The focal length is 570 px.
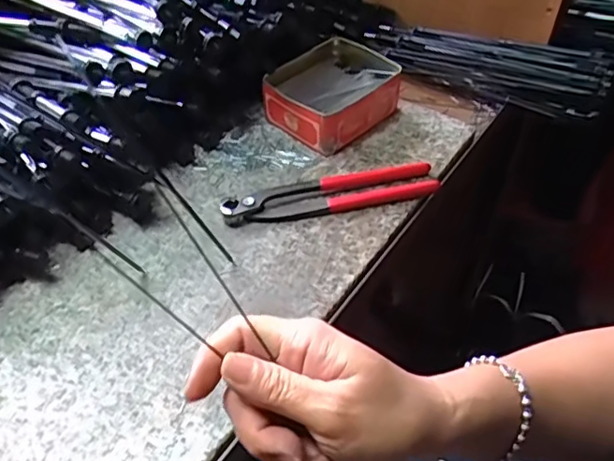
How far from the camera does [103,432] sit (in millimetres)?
381

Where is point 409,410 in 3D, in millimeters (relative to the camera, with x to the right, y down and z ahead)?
(47, 82, 260)

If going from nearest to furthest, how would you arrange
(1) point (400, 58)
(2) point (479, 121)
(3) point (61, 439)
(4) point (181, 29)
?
(3) point (61, 439) → (4) point (181, 29) → (2) point (479, 121) → (1) point (400, 58)

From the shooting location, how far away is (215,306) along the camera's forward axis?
450mm

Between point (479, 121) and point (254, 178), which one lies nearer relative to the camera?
point (254, 178)

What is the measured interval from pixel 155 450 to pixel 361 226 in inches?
9.75

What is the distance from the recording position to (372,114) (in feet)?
1.929

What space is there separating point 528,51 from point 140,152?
0.438 m

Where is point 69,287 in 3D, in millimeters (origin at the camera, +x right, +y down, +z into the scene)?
(-194, 46, 465)

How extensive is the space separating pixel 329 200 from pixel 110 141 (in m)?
0.194

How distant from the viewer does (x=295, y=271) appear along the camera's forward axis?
47.2 cm

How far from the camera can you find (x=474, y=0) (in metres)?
0.654

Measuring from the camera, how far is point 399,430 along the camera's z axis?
10.03 inches

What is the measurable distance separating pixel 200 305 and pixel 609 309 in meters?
1.378

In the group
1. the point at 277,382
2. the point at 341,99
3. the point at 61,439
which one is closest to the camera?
the point at 277,382

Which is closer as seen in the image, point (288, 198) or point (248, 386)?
point (248, 386)

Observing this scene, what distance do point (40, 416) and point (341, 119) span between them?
1.157 feet

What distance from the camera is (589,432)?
12.76 inches

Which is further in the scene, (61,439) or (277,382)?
(61,439)

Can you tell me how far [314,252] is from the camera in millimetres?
484

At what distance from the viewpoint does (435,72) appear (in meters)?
0.673

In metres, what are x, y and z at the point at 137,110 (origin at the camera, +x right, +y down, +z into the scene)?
(-0.154, -0.109, 0.518)

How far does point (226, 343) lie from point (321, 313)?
182mm
